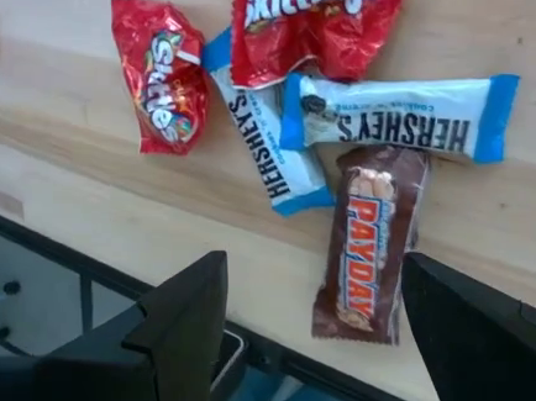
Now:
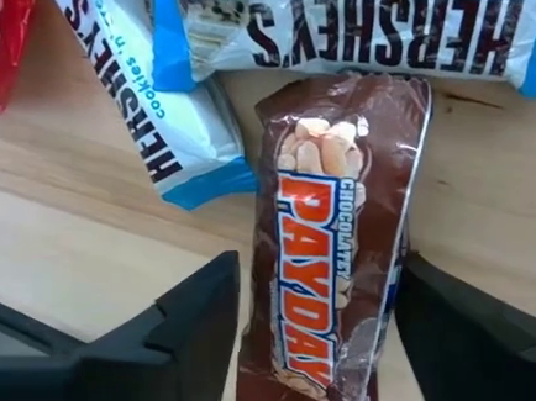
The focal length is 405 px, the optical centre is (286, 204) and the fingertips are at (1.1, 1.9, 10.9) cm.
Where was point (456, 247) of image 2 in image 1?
[443, 238]
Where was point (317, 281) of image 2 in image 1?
[367, 253]
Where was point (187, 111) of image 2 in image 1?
[297, 160]
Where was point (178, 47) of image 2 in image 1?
[297, 128]
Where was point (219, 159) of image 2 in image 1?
[313, 187]
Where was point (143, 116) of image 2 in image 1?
[271, 162]
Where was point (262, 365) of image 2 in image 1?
[329, 309]
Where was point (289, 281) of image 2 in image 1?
[352, 254]
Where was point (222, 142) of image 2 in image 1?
[315, 178]
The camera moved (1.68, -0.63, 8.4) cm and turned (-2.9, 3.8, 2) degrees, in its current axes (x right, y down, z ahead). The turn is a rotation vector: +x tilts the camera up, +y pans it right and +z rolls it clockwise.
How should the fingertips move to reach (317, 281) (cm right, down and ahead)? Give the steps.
Same point in image 1: (367, 253)
Lens distortion: small
Without the rotation = (367, 253) rotated by (2.9, -3.8, -2) degrees = (340, 230)
Parallax in y = 230 - 281 = -51 px
Pixels from centre = 230 - 204 = 26 px
Depth = (focal length * move down - pixels from centre * move ahead) / parallax = (405 * (-0.63) - 26 * 8.4) / (-51) = (-255.15 - 218.4) / (-51) = -473.55 / (-51) = 9.3 cm
Right of the camera = (x - centre x) * depth / focal length = (317 - 286) * 9.3 / 405 = 0.7 cm
Down from the camera = (y - centre y) * depth / focal length = (281 - 204) * 9.3 / 405 = 1.8 cm
Offset = (right, down, depth) - fingertips = (0.7, 1.8, 9.3) - (1.1, 1.9, 10.9) = (-0.4, -0.1, -1.6) cm
Would the fingertips close on that exact spot? yes
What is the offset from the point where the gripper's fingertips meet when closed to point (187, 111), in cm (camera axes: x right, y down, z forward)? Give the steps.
Same point in image 1: (297, 160)
Lens distortion: small
Without the rotation = (297, 160) rotated by (2.9, -3.8, -2) degrees = (268, 139)
Parallax in x = 268 - 187 = 81 px
Pixels from centre = 268 - 286 = -18 px
Depth = (focal length * move right - pixels from centre * move ahead) / parallax = (405 * 1.68 - (-18) * 8.4) / 81 = (680.4 - (-151.2)) / 81 = 831.6 / 81 = 10.3 cm
Right of the camera = (x - centre x) * depth / focal length = (187 - 286) * 10.3 / 405 = -2.5 cm
Down from the camera = (y - centre y) * depth / focal length = (111 - 204) * 10.3 / 405 = -2.4 cm
Offset = (right, down, depth) - fingertips = (-2.5, -2.4, 10.3) - (1.1, 1.9, 10.9) = (-3.6, -4.3, -0.6) cm
Would the fingertips close on that exact spot? no
